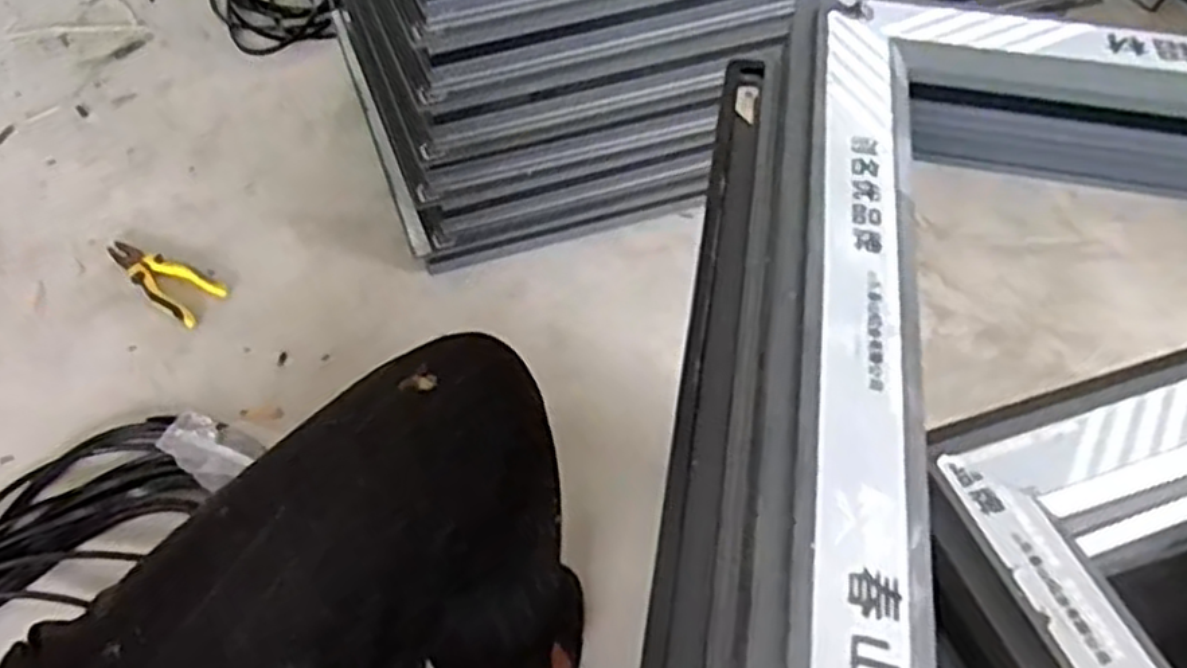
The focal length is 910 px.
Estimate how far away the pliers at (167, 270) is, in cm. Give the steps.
Edges: (108, 248), (197, 318)
True size across the view ≈ 15.5 cm
Apparent size = √((197 - 108)² + (318 - 248)²) = 113 px
Distance from the camera = focal length × true size / apparent size = 910 × 15.5 / 113 = 124.8 cm
